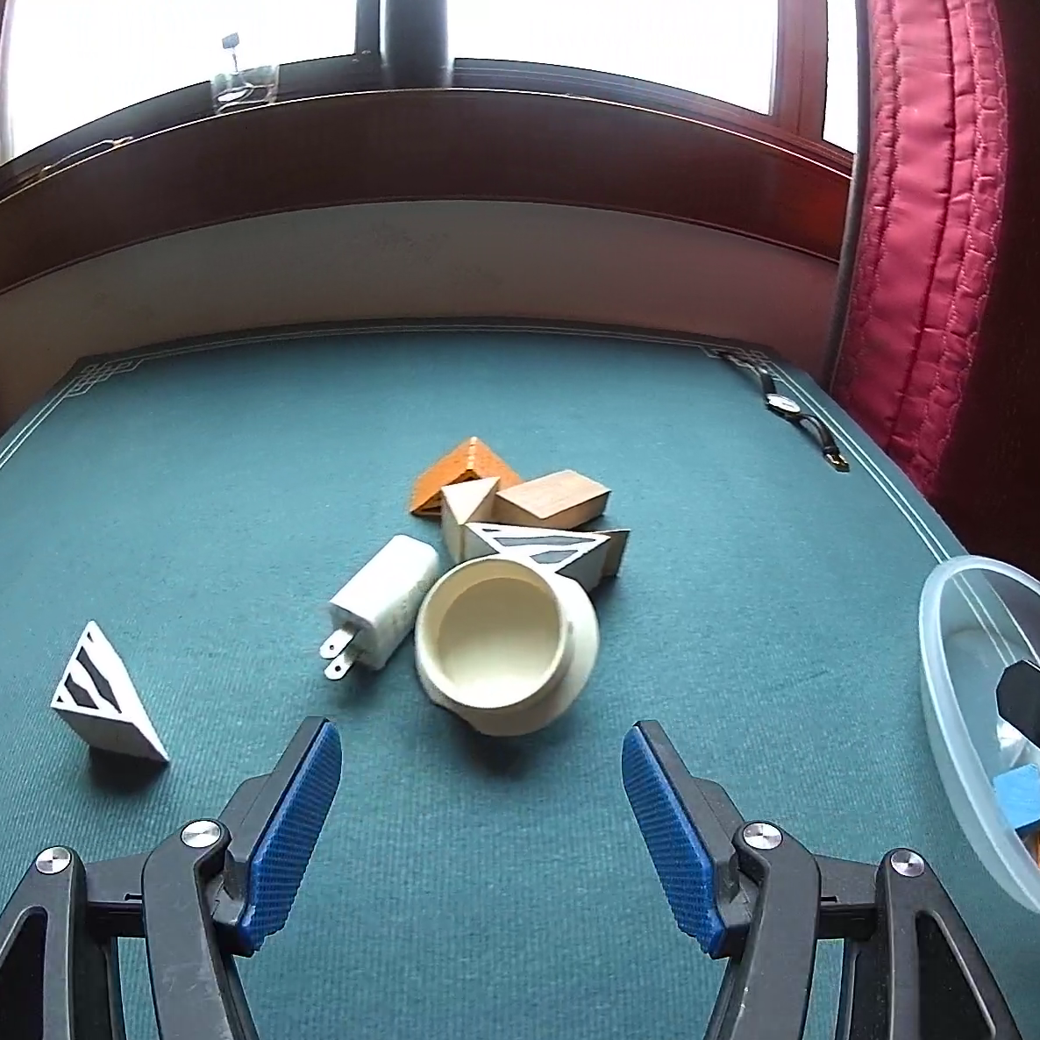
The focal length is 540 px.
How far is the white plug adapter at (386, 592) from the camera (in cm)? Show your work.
Real size ~ 6.0 cm
Opposite edges: (325, 673), (425, 543)
Size in pixels = sqrt((425 - 325)**2 + (673 - 543)**2) = 164 px
Depth = focal length * real size / size in pixels = 540 * 6.0 / 164 = 19.8 cm
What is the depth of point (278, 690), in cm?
18.8
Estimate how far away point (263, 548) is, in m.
0.241
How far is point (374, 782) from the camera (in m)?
0.165
